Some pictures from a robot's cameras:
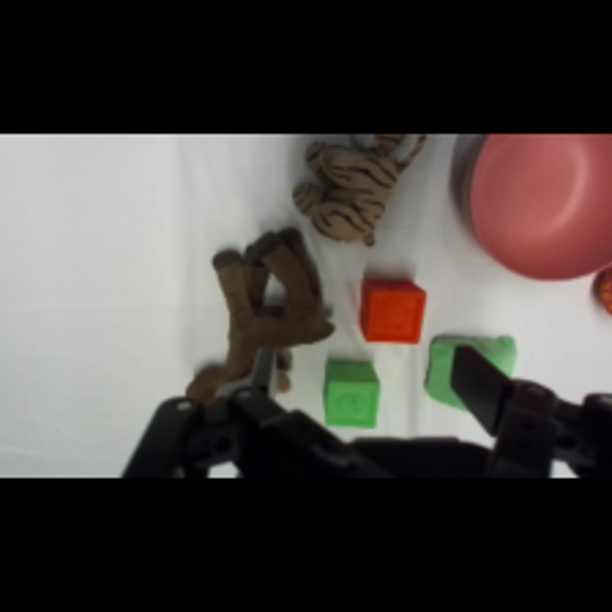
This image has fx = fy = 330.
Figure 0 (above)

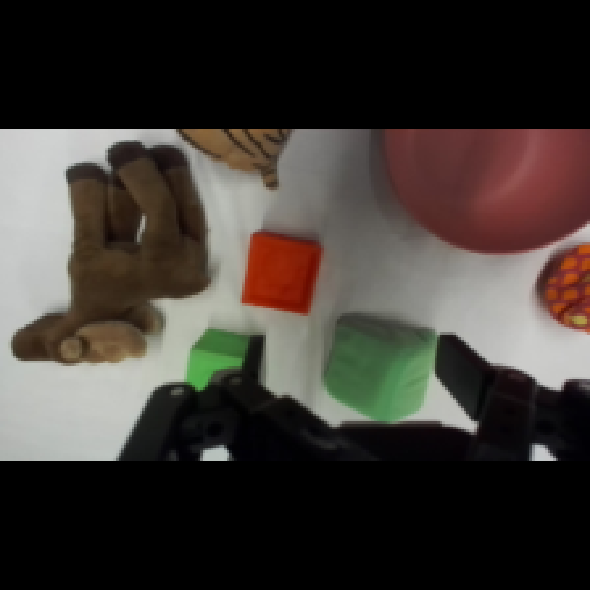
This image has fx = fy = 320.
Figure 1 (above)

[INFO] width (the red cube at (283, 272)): 5.4 cm
